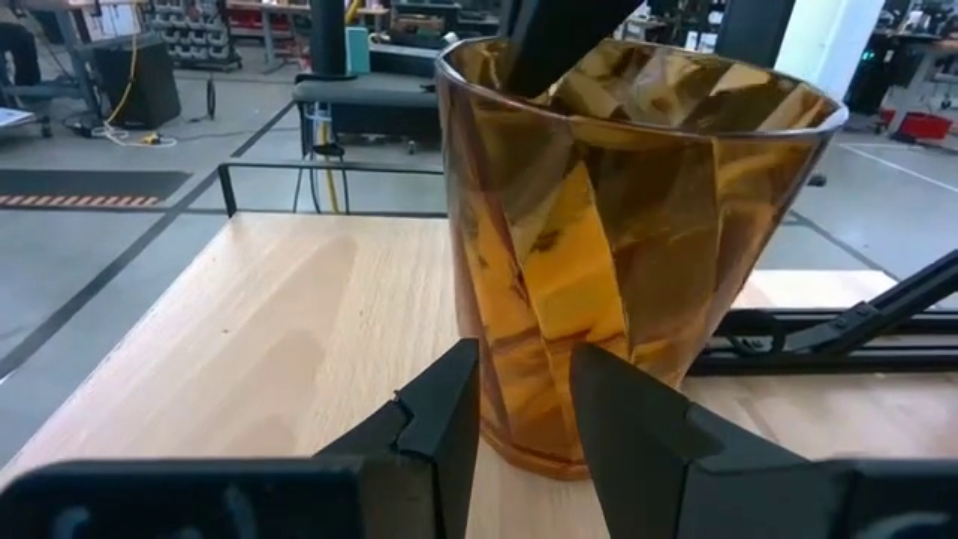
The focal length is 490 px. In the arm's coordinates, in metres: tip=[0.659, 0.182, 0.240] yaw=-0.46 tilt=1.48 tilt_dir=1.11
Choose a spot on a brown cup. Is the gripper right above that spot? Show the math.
Brown cup: at (629, 240)
Where the gripper would land: (527, 359)
Gap right in the image ≈ 0.019 m
Gap up in the image ≈ -0.001 m
Image right, in the arm's axes = (cos(yaw), sin(yaw)) = (cos(-0.46), sin(-0.46)) = (0.896, -0.444)
Image up, in the arm's axes = (-sin(yaw), cos(yaw)) = (0.444, 0.896)
Move = gap right × image right + gap up × image up = 0.019 × (0.896, -0.444) + (-0.001) × (0.444, 0.896) = (0.017, -0.009) m
New position = tip + move = (0.659, 0.182) + (0.017, -0.009) = (0.676, 0.173) m
Distance to move = √(0.017² + (-0.009)²) = 0.019 m
Lined up (within 0.02 m)? 0.019 < 0.02, so yes
